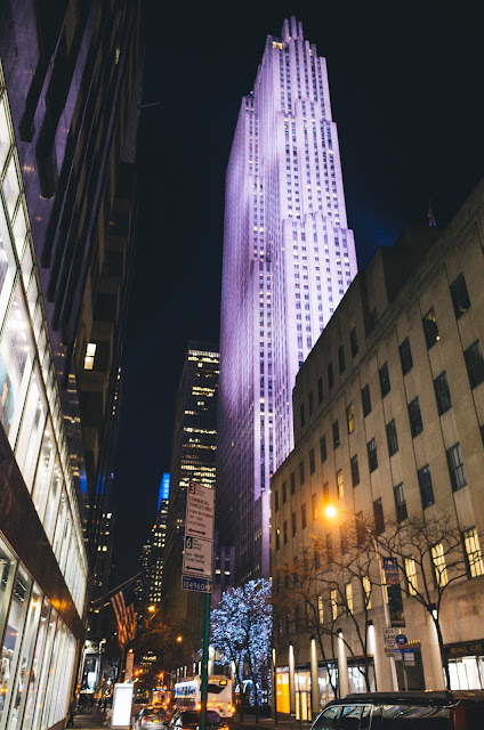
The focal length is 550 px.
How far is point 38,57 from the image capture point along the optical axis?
13719 millimetres

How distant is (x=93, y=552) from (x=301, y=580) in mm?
42709

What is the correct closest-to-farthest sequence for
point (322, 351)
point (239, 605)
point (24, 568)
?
point (24, 568) → point (322, 351) → point (239, 605)

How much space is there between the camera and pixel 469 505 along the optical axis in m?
25.5

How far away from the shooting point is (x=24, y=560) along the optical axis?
14164mm

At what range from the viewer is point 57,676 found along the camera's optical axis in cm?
2691

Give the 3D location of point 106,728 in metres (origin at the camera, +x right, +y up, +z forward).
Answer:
(-7.88, -21.18, 32.00)

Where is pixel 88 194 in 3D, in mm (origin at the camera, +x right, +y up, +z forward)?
(-8331, 9260, 29812)

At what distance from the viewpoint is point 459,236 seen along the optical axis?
28547 millimetres

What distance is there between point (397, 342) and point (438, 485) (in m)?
9.99

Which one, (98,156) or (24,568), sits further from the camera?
(98,156)

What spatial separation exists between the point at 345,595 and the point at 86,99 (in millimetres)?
32042

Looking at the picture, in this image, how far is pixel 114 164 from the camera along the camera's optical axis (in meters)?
45.0

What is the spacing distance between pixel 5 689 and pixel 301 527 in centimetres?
3638

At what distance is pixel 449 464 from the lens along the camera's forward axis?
27.5 metres

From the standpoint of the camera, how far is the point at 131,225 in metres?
62.3

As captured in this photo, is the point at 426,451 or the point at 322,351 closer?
the point at 426,451

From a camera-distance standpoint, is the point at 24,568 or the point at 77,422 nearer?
the point at 24,568

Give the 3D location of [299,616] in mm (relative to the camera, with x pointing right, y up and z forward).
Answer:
(4771, -20830, 45469)

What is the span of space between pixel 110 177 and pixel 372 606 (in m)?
35.8

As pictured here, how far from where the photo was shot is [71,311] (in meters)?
26.0

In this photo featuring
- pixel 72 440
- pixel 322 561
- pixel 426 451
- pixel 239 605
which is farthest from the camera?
pixel 239 605

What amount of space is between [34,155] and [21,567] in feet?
34.1
